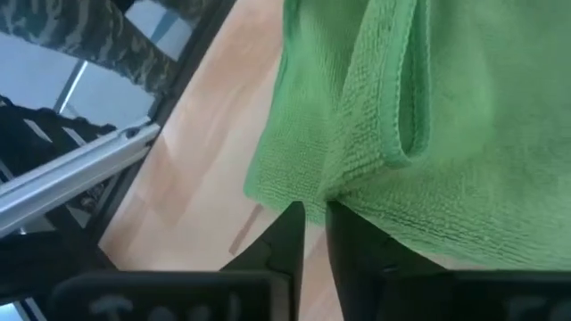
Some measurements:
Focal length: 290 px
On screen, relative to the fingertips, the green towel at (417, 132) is higher.
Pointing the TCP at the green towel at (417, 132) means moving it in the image up.
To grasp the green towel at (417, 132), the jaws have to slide right.
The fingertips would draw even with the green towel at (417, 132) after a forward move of 1.5 centimeters.
